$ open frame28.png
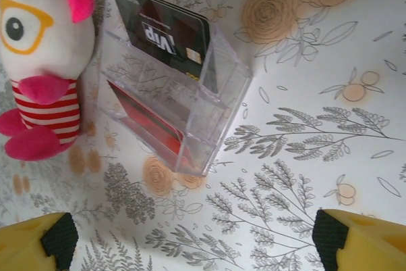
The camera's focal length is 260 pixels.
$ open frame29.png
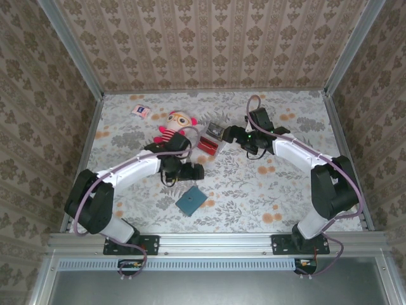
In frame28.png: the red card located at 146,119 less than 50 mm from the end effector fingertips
No.
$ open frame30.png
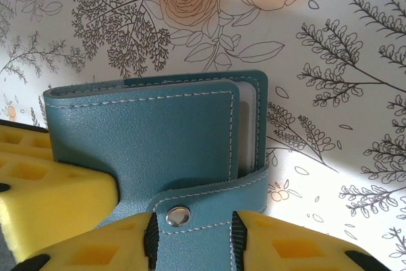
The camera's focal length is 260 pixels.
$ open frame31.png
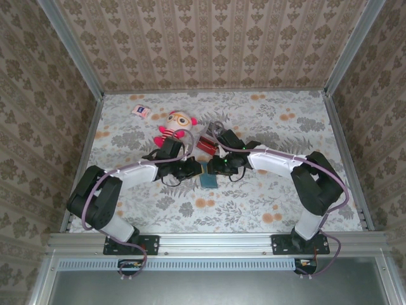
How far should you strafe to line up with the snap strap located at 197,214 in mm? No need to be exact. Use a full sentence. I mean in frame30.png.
The arm's lateral step to align the jaws with the snap strap located at 197,214 is 1 mm to the right.
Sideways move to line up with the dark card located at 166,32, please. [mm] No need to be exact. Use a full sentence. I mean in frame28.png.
Measured sideways from the fingers, the position of the dark card located at 166,32 is 17 mm to the left.
